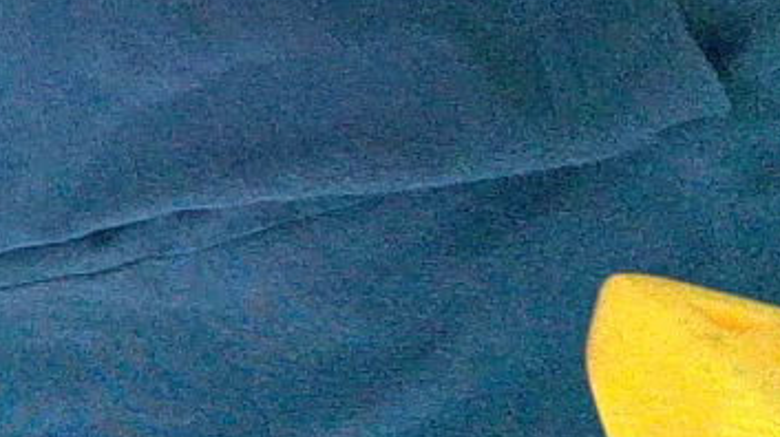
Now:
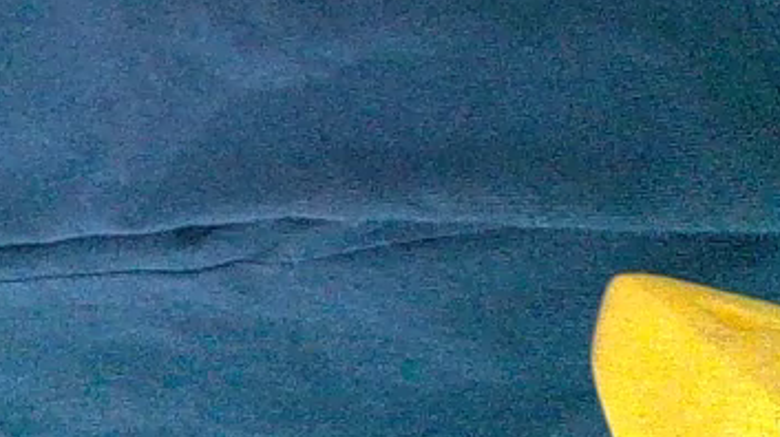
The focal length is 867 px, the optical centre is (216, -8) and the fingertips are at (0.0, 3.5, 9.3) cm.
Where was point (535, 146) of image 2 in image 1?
[366, 126]
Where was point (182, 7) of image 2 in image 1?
[83, 36]
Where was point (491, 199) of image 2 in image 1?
[336, 174]
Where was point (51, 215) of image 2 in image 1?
out of view
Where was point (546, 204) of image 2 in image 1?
[375, 171]
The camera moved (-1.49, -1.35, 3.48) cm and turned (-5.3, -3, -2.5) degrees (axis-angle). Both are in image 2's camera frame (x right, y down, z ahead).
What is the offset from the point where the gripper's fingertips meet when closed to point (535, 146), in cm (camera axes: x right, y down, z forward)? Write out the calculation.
In image 1: (366, 126)
Lens distortion: small
Corrected for the turn = (366, 126) rotated by (5.3, 3, 2.5) degrees = (407, 53)
Parallax in x = 407 − 535 = -128 px
Pixels from centre = 407 − 216 = 191 px
Depth = (focal length × move right − pixels from centre × move ahead) ÷ parallax = (867 × (-1.49) − 191 × 3.48) ÷ (-128) = (-1291.83 − 664.68) ÷ (-128) = -1956.51 ÷ (-128) = 15.3 cm
Right of the camera = (x − centre x) × depth ÷ focal length = (535 − 216) × 15.3 ÷ 867 = 5.6 cm
Down from the camera = (y − centre y) × depth ÷ focal length = (146 − (-8)) × 15.3 ÷ 867 = 2.7 cm
Offset = (right, down, depth) − fingertips = (5.6, 2.7, 15.3) − (0.0, 3.5, 9.3) = (5.6, -0.8, 6.0) cm
Would closing now pinch that exact spot? no
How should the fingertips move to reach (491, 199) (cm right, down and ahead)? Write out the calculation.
In image 1: (336, 174)
Lens distortion: small
Corrected for the turn = (336, 174) rotated by (5.3, 3, 2.5) degrees = (374, 99)
Parallax in x = 374 − 491 = -117 px
Pixels from centre = 374 − 216 = 158 px
Depth = (focal length × move right − pixels from centre × move ahead) ÷ parallax = (867 × (-1.49) − 158 × 3.48) ÷ (-117) = (-1291.83 − 549.84) ÷ (-117) = -1841.67 ÷ (-117) = 15.7 cm
Right of the camera = (x − centre x) × depth ÷ focal length = (491 − 216) × 15.7 ÷ 867 = 5.0 cm
Down from the camera = (y − centre y) × depth ÷ focal length = (199 − (-8)) × 15.7 ÷ 867 = 3.7 cm
Offset = (right, down, depth) − fingertips = (5.0, 3.7, 15.7) − (0.0, 3.5, 9.3) = (5.0, 0.2, 6.4) cm
Would closing now pinch that exact spot? no
